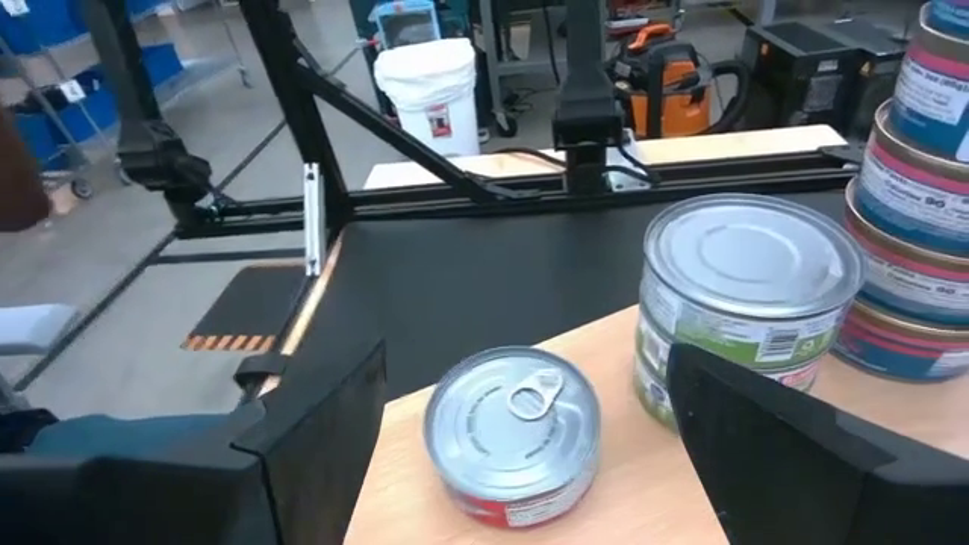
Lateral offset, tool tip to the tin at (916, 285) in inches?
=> Right by 7.3in.
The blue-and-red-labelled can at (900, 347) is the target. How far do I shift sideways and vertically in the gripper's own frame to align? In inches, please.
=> Right by 7.7in / down by 2.4in.
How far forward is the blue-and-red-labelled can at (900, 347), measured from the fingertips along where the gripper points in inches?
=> ~4.6in.
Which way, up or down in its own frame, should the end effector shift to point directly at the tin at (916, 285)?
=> Down.
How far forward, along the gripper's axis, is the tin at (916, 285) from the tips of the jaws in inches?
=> ~4.3in.
